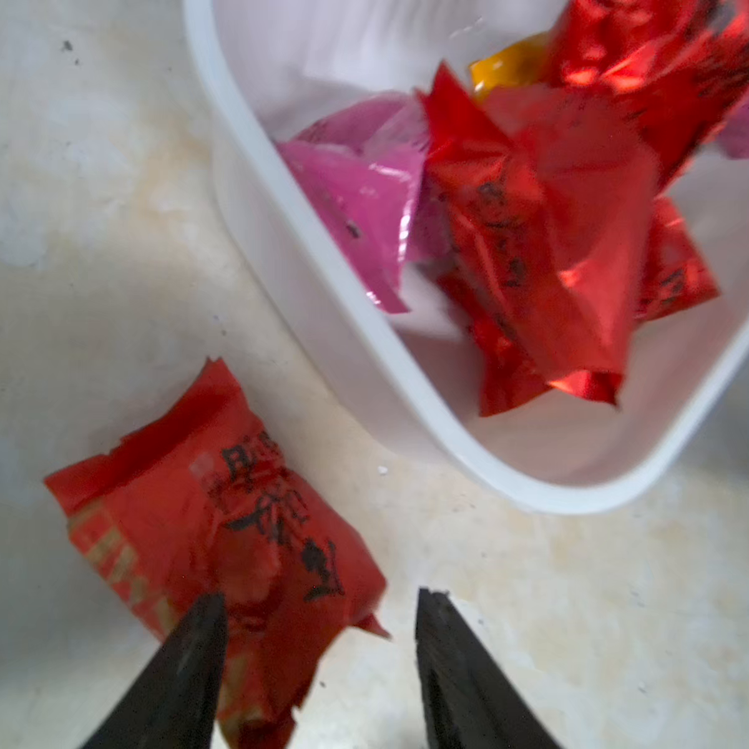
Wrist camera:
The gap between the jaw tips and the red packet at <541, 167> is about 10.9 centimetres.
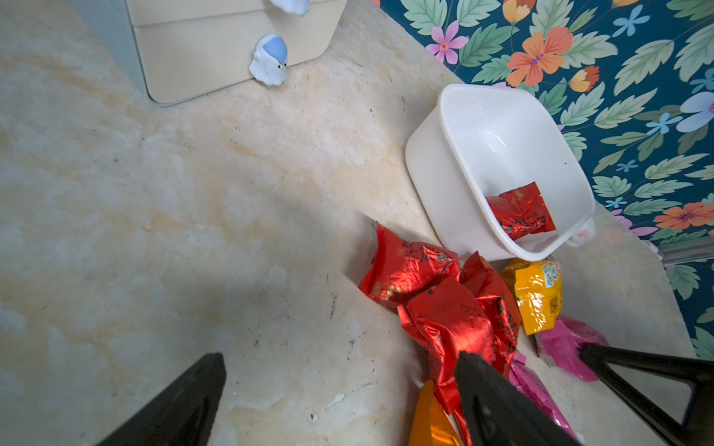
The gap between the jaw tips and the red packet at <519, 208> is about 25.1 centimetres.
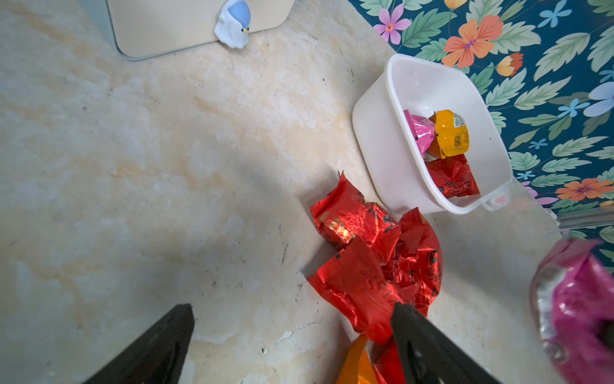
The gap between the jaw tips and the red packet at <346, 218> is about 9.3 centimetres.
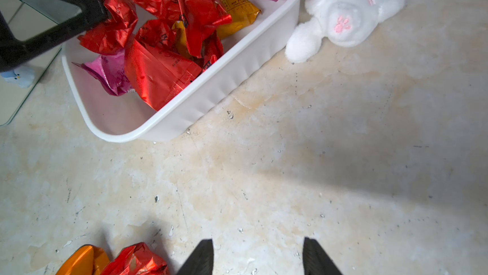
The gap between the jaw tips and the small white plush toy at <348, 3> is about 20.2 centimetres.
